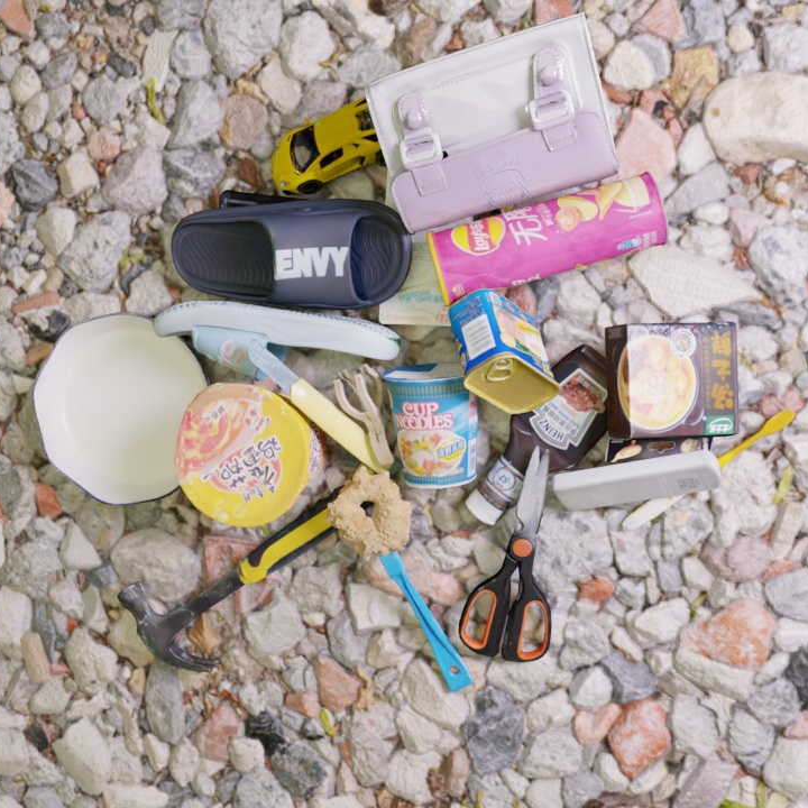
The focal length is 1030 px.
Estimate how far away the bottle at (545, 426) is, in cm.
99.2
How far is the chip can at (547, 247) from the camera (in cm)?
94.8
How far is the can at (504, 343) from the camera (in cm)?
95.0
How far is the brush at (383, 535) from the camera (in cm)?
102.8
